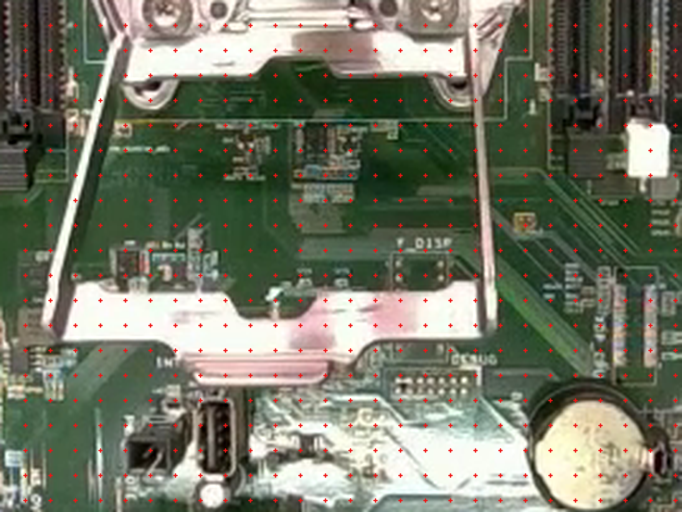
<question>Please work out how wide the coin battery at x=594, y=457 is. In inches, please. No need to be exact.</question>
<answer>1 inch</answer>
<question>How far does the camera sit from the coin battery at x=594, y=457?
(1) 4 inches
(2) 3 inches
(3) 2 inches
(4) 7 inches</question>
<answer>4</answer>
